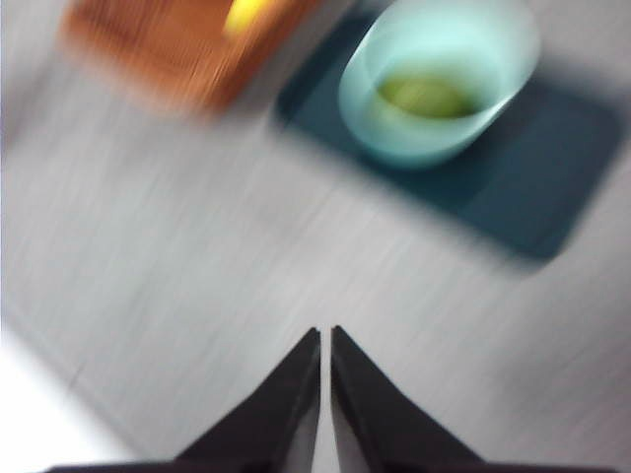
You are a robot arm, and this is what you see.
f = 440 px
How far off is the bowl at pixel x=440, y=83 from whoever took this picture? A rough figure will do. Approx. 13 inches.
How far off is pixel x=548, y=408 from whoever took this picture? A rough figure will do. Approx. 11 inches.
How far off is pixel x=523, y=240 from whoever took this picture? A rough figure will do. Approx. 13 inches.
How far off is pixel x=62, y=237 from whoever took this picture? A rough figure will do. Approx. 16 inches.
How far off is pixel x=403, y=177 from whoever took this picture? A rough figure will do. Approx. 14 inches.
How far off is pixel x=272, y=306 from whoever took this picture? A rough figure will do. Approx. 13 inches.
